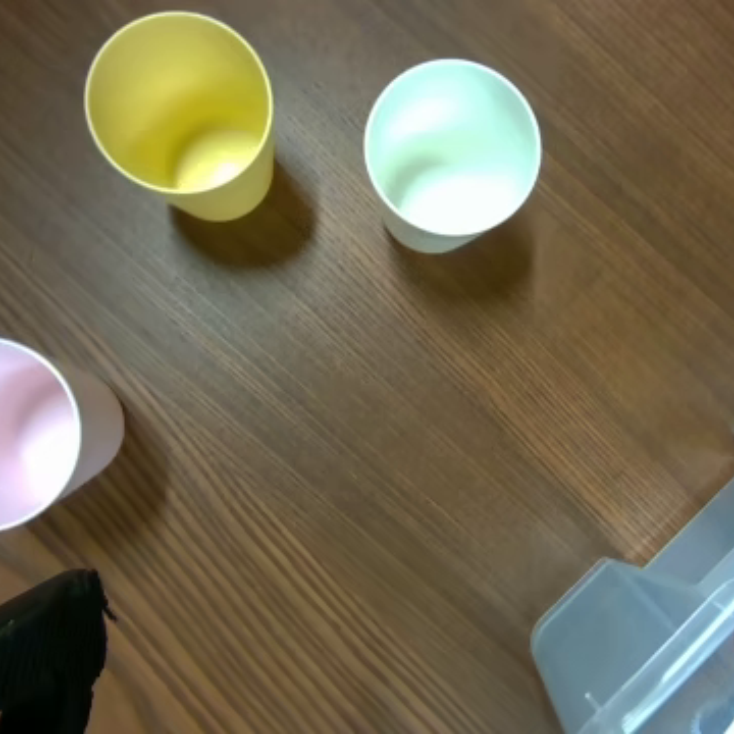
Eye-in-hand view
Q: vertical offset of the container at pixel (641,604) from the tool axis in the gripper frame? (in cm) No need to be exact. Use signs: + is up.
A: -17
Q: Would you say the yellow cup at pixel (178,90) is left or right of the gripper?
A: left
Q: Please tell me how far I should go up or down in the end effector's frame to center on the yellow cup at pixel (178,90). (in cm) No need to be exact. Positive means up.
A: 5
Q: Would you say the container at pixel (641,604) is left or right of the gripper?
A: right
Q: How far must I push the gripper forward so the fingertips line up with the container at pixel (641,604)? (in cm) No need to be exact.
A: 16
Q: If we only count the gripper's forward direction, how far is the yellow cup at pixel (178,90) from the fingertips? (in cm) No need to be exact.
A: 27
